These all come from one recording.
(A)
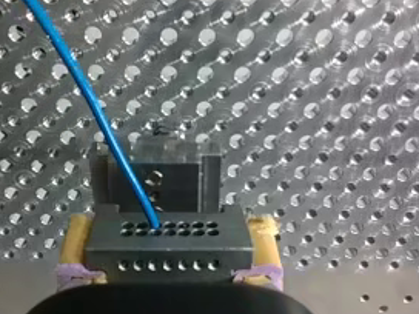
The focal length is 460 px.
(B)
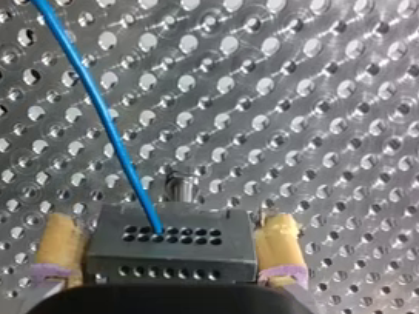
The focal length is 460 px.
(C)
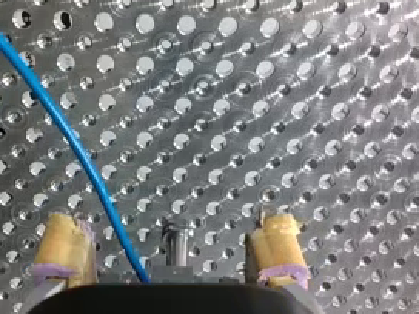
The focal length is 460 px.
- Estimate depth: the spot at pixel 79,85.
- approximately 0.232 m
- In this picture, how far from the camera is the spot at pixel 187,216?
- approximately 0.264 m
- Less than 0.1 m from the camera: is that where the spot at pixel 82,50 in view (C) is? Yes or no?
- no
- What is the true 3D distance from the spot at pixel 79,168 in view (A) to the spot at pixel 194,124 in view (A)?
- approximately 0.076 m
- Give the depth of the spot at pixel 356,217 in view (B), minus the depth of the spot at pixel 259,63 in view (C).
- 0.043 m
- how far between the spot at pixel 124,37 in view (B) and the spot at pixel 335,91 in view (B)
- approximately 0.108 m
